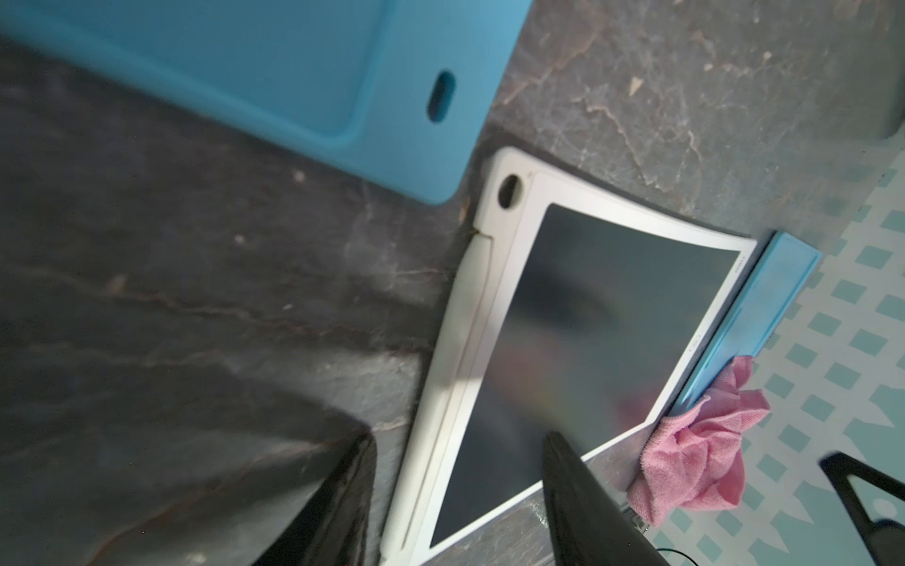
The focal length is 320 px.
Suppose a toy car drives from the pink cloth at pixel 693,468 straight to the photo's left side. Does it have to cross the middle of the photo?

yes

Taking rightward in the camera view as positive, is the sideways position of the tablet at pixel 601,256 minus that of the gripper positive or negative?

positive

If every pixel's y were replaced by height minus y, which side would the tablet at pixel 601,256 land on, left or right?

right

